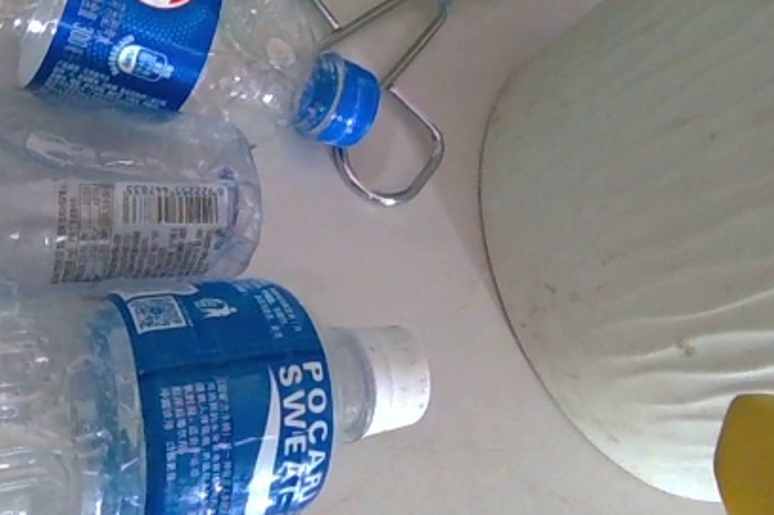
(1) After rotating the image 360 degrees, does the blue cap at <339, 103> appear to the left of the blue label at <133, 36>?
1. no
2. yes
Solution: 1. no
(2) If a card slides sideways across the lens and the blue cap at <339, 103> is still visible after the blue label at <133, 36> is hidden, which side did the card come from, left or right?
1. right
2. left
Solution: 2. left
